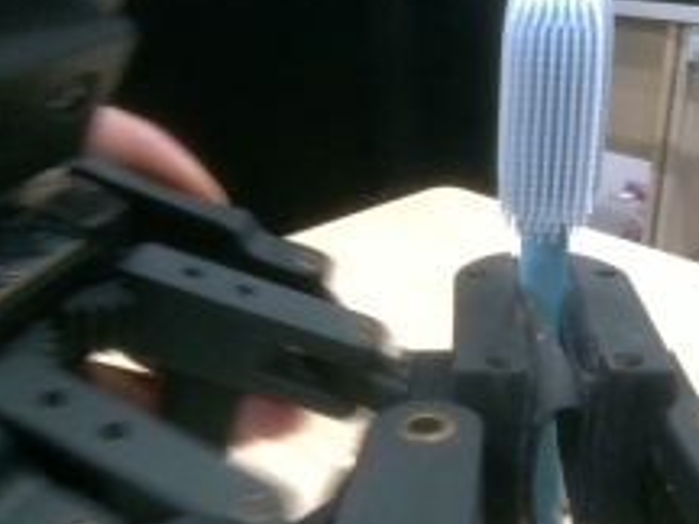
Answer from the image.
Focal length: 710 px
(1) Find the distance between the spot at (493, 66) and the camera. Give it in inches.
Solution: 54.7 in
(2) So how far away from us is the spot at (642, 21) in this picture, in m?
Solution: 1.559 m
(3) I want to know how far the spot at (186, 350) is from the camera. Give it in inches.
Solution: 5.7 in
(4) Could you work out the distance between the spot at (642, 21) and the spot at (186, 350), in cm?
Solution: 169.0 cm
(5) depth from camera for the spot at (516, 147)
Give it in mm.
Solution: 89 mm
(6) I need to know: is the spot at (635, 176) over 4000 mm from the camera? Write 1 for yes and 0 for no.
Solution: 0
